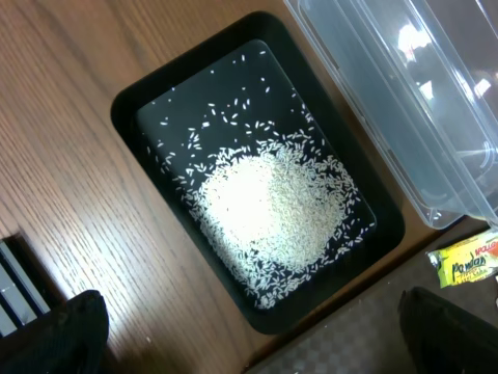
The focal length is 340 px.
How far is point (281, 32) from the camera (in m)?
0.345
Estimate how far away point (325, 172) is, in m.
0.364
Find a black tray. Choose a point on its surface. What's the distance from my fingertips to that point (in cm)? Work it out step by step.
Where the fingertips would meet: pixel (248, 307), depth ~ 9.5 cm
Black tray: pixel (256, 31), depth ~ 34.9 cm
Forward = object depth - fingertip depth = 34.9 - 9.5 = 25.4 cm
Right of the fingertips ~ 0.6 cm
Down from the fingertips ~ -19.5 cm
Total distance = sqrt(forward**2 + right**2 + down**2) = sqrt(25.4**2 + 0.6**2 + (-19.5)**2) = 32.0 cm
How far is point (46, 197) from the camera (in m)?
0.326
